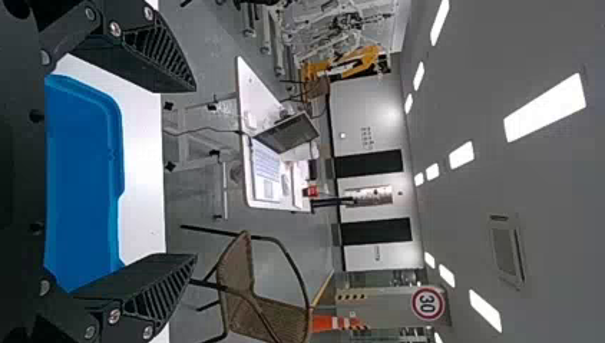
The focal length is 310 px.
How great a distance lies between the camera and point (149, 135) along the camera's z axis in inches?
21.90

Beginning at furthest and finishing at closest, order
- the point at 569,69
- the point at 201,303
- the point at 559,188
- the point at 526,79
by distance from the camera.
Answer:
the point at 526,79, the point at 559,188, the point at 569,69, the point at 201,303

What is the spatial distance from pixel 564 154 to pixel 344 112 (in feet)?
21.150

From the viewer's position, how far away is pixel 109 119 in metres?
0.381

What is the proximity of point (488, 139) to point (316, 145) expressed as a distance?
3233 millimetres

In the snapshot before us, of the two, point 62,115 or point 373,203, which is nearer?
point 62,115

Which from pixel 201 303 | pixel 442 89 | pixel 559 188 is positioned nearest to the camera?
pixel 201 303

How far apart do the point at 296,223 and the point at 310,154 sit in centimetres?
356.6

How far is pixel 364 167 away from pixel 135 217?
8585mm

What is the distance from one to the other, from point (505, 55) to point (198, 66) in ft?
10.132

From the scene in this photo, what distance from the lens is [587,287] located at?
2.377 m

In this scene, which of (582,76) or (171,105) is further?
(582,76)

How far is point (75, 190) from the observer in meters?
0.373

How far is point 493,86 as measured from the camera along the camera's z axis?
3.588 metres

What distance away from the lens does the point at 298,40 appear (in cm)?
545.2

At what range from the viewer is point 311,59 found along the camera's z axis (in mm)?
6458

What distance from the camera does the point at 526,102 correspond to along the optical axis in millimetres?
2920

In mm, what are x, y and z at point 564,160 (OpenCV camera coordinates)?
(2127, -93, 2475)

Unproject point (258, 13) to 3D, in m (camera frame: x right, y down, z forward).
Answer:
(-0.545, -1.972, 3.876)

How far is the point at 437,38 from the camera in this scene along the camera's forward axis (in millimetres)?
5481

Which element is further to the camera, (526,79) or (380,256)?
(380,256)

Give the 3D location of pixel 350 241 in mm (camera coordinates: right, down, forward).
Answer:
(1428, 2089, 9236)

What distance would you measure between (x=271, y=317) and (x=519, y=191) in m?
2.988
